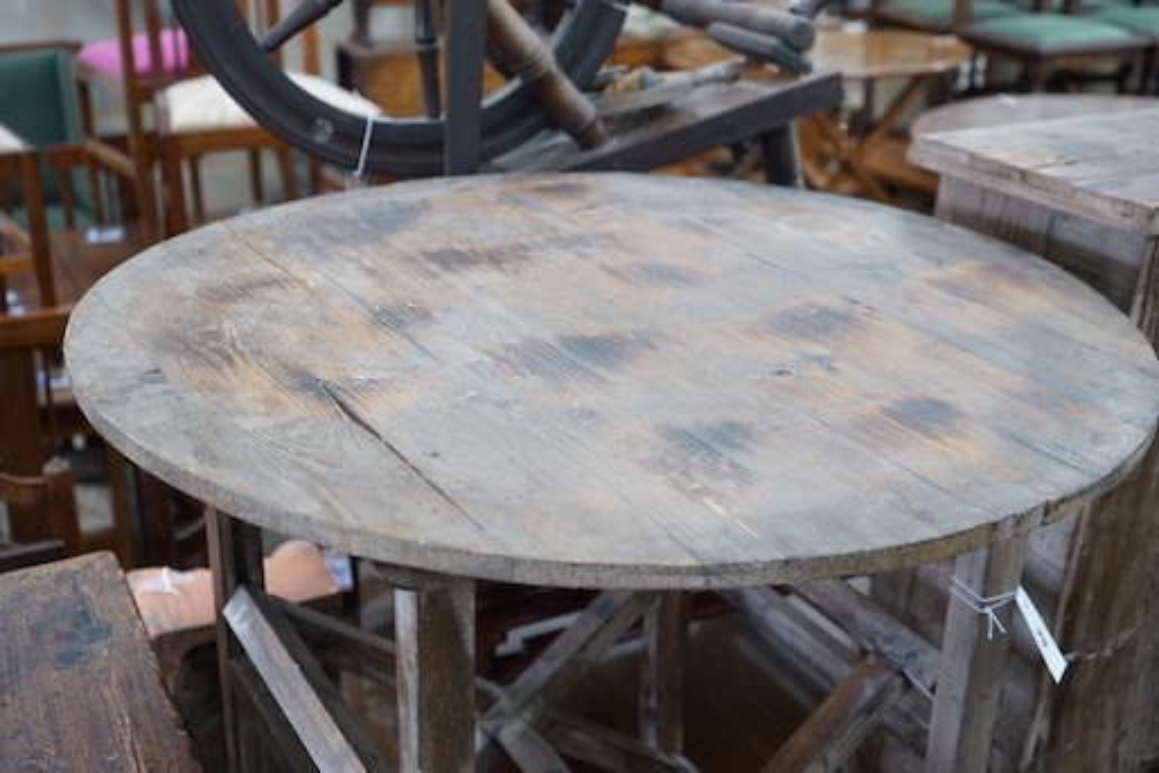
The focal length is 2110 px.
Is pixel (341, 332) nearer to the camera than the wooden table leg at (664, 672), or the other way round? pixel (341, 332)
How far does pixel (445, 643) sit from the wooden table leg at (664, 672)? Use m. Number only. 0.85
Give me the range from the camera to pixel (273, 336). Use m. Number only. 2.34
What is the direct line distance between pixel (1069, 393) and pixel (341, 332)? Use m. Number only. 0.80
